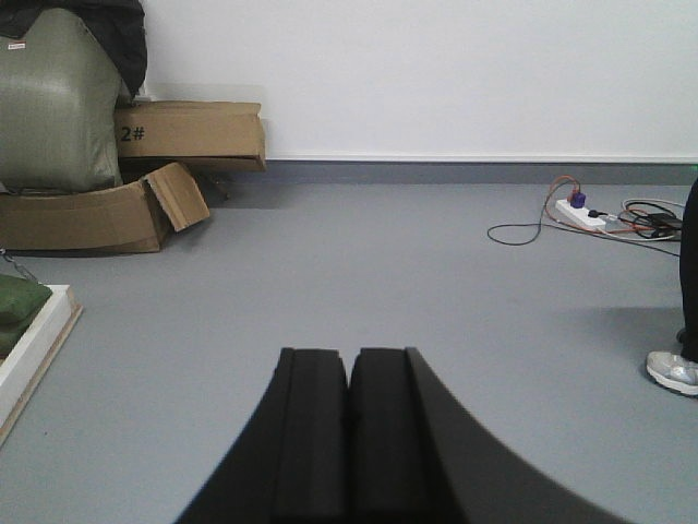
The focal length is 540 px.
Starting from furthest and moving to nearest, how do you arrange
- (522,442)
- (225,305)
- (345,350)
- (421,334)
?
(225,305) → (421,334) → (345,350) → (522,442)

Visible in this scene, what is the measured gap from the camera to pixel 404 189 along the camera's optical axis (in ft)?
7.711

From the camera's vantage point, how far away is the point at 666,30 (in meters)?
2.051

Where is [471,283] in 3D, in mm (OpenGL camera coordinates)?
(401, -131, -1759)

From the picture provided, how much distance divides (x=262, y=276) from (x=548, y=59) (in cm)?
138.2

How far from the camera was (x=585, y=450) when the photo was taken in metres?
1.214

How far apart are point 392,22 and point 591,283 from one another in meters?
1.172

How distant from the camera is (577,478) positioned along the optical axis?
1151 millimetres

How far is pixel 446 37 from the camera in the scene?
205.9cm

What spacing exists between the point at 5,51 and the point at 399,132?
140.7cm

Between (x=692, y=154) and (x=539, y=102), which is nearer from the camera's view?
(x=539, y=102)

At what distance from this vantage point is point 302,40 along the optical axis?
206.3cm

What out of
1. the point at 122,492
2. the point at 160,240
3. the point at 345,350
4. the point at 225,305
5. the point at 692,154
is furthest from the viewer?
the point at 692,154

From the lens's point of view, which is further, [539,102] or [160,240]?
[539,102]

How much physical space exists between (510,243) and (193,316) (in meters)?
1.137

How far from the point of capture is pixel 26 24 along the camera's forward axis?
1.695 m

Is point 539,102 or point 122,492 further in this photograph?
point 539,102

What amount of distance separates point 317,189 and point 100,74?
932 mm

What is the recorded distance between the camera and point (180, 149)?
6.376ft

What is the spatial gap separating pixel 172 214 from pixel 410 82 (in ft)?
3.457

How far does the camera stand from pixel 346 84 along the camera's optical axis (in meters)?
2.159

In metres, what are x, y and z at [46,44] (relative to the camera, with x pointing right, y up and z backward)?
(-0.932, 0.614, -1.680)

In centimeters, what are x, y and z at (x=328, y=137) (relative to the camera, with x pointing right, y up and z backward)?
(-8.3, 44.9, -228.6)
